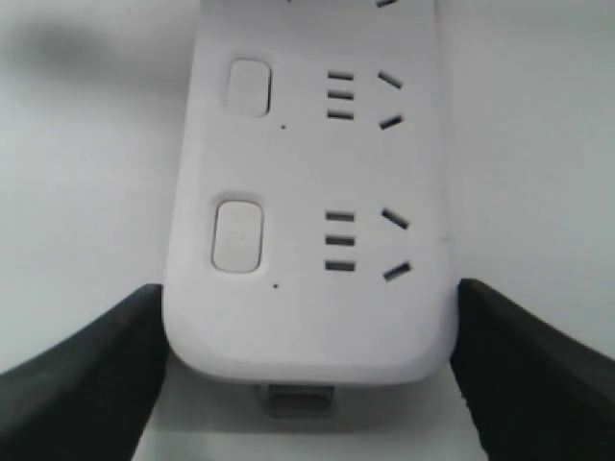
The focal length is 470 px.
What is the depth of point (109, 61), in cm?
15.5
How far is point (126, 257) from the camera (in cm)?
13.6
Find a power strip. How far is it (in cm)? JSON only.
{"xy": [310, 274], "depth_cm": 11.3}
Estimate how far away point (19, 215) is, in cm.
13.6
